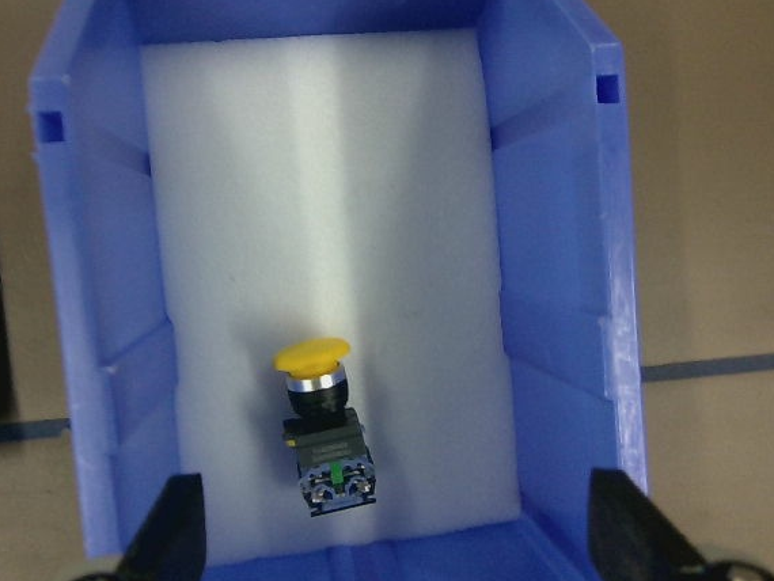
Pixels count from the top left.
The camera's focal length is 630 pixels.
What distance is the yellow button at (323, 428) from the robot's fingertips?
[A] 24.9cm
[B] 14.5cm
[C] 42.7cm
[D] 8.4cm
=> B
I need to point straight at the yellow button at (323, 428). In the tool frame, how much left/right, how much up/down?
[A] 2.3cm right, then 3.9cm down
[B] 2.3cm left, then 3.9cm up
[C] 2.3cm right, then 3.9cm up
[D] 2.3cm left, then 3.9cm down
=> D
